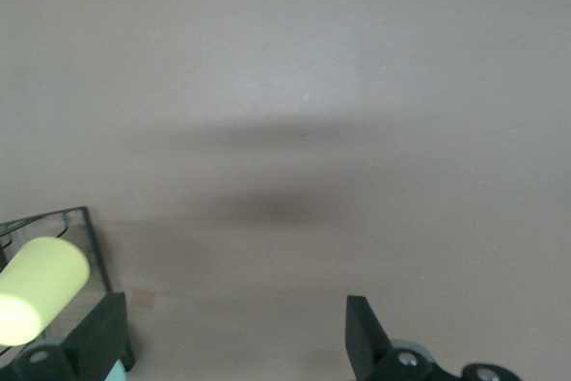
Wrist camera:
Is the yellow cup positioned to the left or right of the gripper in this frame? left
I need the approach-axis distance from the fingertips to the yellow cup. Use centimetres. Number only. 16.2
